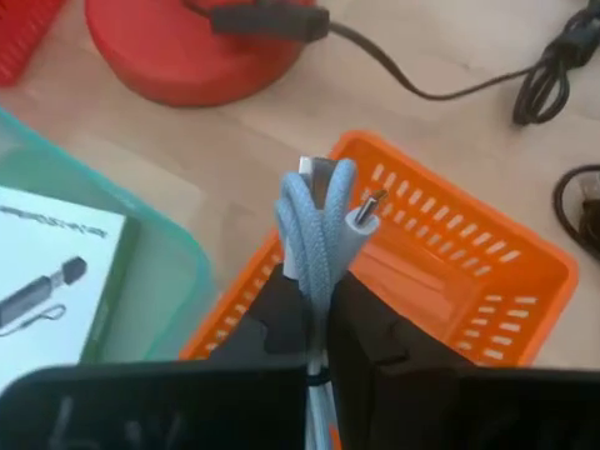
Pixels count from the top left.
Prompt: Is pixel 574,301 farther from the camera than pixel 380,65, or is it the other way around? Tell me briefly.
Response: Looking at pixel 574,301 and pixel 380,65, the one further back is pixel 380,65.

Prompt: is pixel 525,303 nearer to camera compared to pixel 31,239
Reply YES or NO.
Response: YES

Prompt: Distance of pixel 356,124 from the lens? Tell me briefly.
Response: Pixel 356,124 has a depth from the camera of 25 cm.

